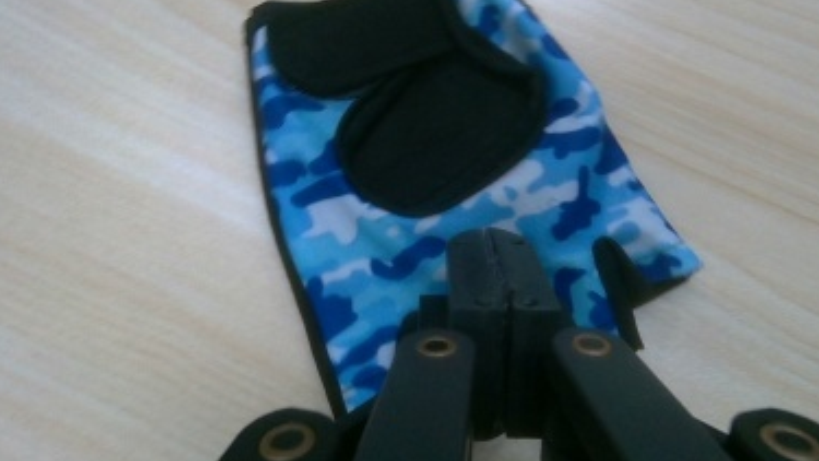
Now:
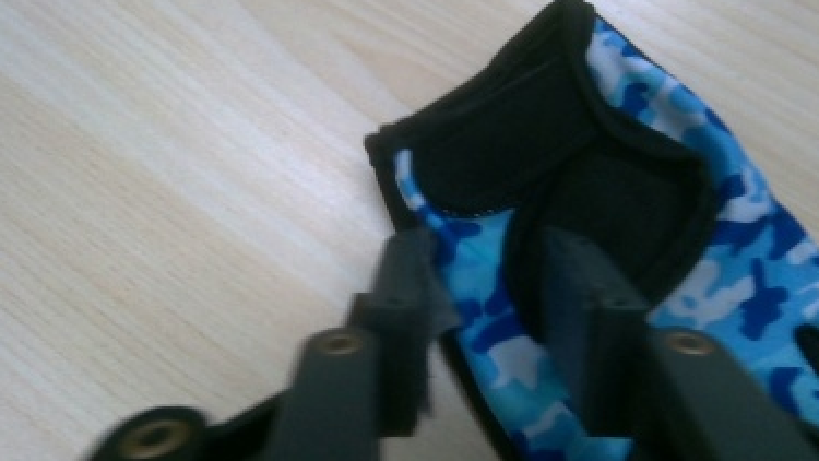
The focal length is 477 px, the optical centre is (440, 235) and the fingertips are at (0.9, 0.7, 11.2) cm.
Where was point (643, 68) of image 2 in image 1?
out of view
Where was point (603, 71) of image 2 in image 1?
out of view
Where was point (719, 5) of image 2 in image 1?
out of view
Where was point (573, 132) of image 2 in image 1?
[427, 40]
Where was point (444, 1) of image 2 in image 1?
out of view
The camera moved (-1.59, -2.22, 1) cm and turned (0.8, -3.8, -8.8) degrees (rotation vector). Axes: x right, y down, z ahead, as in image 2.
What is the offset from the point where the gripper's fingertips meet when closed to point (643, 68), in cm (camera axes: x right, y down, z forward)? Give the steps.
In image 1: out of view, so can't triangulate
Depth ~ 10.9 cm
Right of the camera = (x - centre x) * depth / focal length = (643 - 440) * 10.9 / 477 = 4.6 cm
Down from the camera = (y - centre y) * depth / focal length = (68 - 235) * 10.9 / 477 = -3.8 cm
Offset = (right, down, depth) - fingertips = (4.6, -3.8, 10.9) - (0.9, 0.7, 11.2) = (3.7, -4.5, -0.3) cm
If I closed now, would that point be between the fingertips? no
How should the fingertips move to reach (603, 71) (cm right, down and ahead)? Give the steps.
In image 1: out of view, so can't triangulate
Depth ~ 11.3 cm
Right of the camera = (x - centre x) * depth / focal length = (603 - 440) * 11.3 / 477 = 3.9 cm
Down from the camera = (y - centre y) * depth / focal length = (71 - 235) * 11.3 / 477 = -3.9 cm
Offset = (right, down, depth) - fingertips = (3.9, -3.9, 11.3) - (0.9, 0.7, 11.2) = (3.0, -4.6, 0.1) cm
If I closed now, would that point be between the fingertips? no
